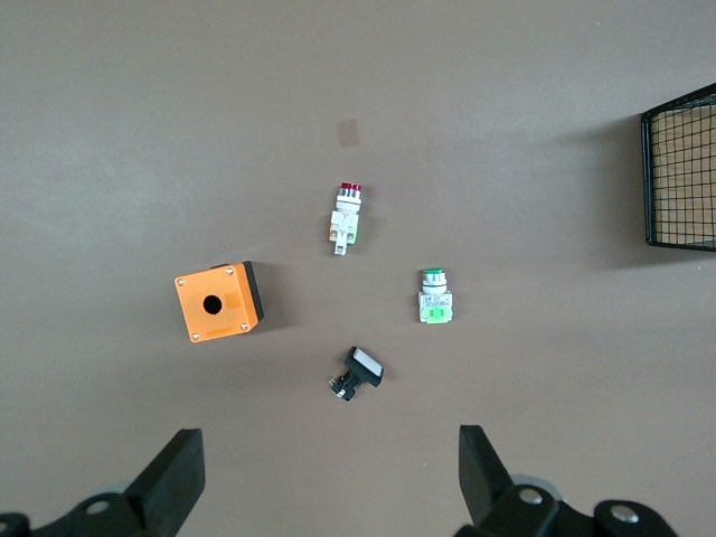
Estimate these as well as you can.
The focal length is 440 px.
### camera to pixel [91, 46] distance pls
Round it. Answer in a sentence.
Seen from the camera, pixel [91, 46] lies at a depth of 51 centimetres.

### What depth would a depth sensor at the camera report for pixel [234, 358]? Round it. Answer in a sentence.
Pixel [234, 358] appears at a camera distance of 56 centimetres.

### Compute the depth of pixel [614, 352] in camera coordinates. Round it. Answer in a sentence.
Measured from the camera, pixel [614, 352] is 54 centimetres away.

